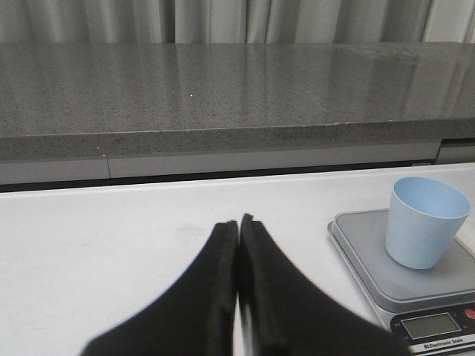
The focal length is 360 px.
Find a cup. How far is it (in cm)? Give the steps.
Location: (426, 232)
Opposite edges: (416, 269), (435, 180)
Size in the image = sqrt((435 - 416)^2 + (269 - 180)^2) = 91 px
Physical size ≈ 10.0 cm
Distance from the camera = focal length * physical size / size in the image = 360 * 10.0 / 91 = 39.6 cm
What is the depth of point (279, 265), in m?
0.089
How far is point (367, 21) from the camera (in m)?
1.198
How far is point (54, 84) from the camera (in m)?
0.734
